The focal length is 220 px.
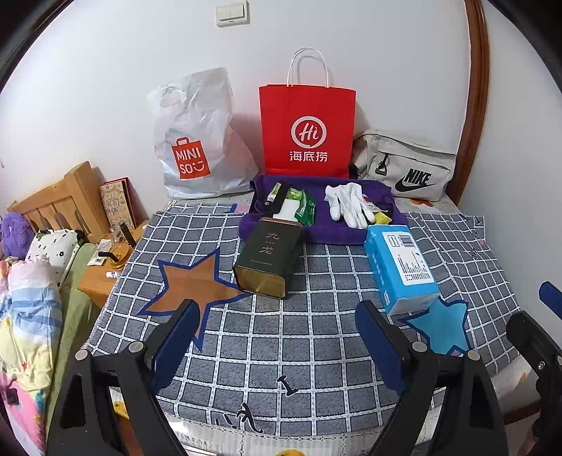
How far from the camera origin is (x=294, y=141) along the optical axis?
490 millimetres

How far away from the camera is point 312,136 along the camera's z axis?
477 millimetres

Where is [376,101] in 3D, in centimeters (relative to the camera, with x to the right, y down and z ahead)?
(29.5, -42.3, 49.0)

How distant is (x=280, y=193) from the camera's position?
18.72 inches

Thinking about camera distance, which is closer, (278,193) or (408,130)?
(278,193)

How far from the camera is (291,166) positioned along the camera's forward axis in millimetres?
541

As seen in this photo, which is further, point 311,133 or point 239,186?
point 239,186

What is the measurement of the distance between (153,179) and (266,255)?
63.5 centimetres

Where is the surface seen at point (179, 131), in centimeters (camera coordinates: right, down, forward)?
(-21.4, -24.6, 38.9)

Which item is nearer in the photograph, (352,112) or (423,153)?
(352,112)

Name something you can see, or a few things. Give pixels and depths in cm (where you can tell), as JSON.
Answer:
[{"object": "Nike waist bag", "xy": [407, 168], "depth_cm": 48.6}, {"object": "wooden headboard", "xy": [52, 203]}, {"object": "Miniso shopping bag", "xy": [197, 140], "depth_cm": 40.4}, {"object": "patterned quilt", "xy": [25, 315]}, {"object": "pillow", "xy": [52, 241]}]

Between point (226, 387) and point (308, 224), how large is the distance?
0.33 meters

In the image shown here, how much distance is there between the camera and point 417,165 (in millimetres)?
481

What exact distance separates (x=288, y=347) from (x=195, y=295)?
0.565 ft

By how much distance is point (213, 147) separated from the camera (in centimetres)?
42.1

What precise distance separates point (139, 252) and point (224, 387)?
32.8 cm

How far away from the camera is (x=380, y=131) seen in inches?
18.43

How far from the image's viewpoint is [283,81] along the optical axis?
0.47 meters
